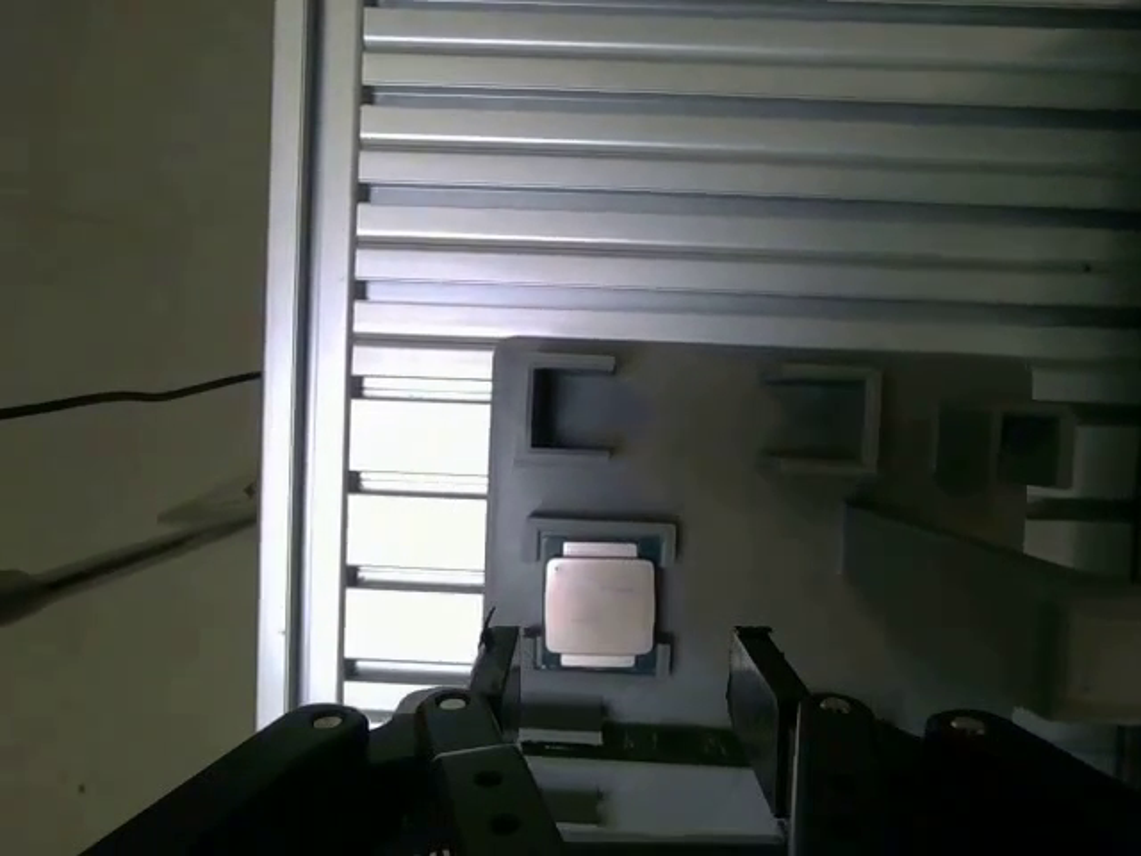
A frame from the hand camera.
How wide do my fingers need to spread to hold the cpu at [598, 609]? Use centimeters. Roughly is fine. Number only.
4
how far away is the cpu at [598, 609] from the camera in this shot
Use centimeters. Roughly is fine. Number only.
27
